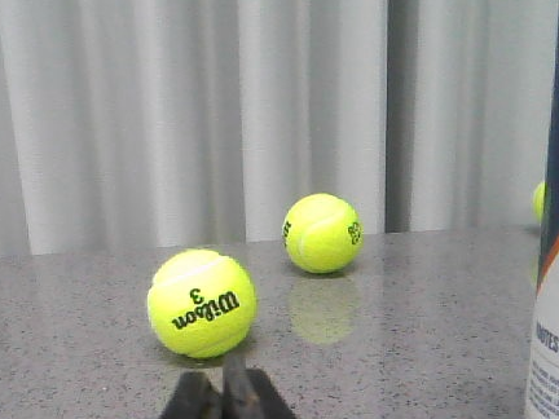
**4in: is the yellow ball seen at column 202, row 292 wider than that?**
No.

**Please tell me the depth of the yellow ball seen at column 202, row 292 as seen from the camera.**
Depth: 14.7in.

